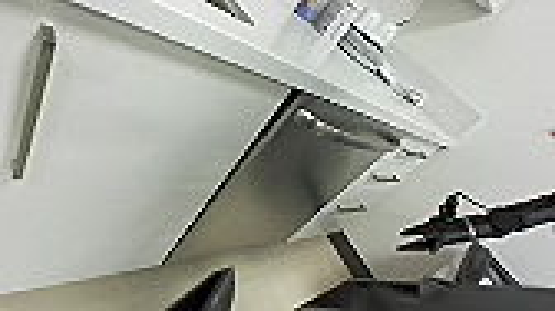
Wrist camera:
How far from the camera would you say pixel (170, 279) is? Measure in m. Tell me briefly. In camera coordinates, pixel (170, 279) has a depth of 1.064 m.
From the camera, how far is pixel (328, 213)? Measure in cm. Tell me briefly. Pixel (328, 213) appears at a camera distance of 141.3 cm.
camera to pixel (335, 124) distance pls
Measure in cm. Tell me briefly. From where the picture was taken, pixel (335, 124) is about 77.8 cm away.
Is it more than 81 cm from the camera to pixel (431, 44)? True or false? true
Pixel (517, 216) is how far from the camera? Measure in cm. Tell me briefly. Pixel (517, 216) is at a depth of 75.2 cm.
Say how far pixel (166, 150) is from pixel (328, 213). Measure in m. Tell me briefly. The direct distance between pixel (166, 150) and pixel (328, 213) works out to 0.981 m.
